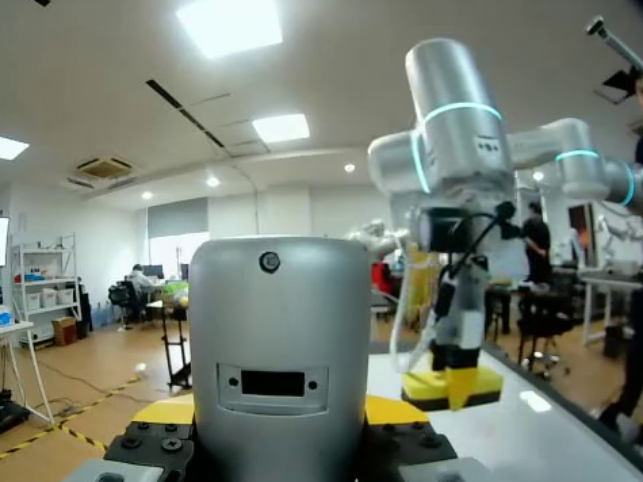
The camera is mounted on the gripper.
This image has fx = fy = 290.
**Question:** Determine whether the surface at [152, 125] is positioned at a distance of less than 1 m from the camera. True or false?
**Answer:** False.

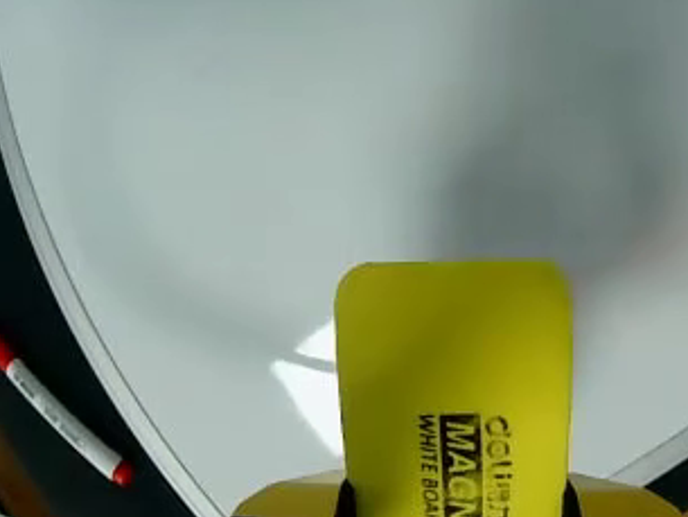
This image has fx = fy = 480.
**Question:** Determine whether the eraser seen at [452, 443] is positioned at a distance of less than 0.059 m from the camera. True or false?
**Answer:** False.

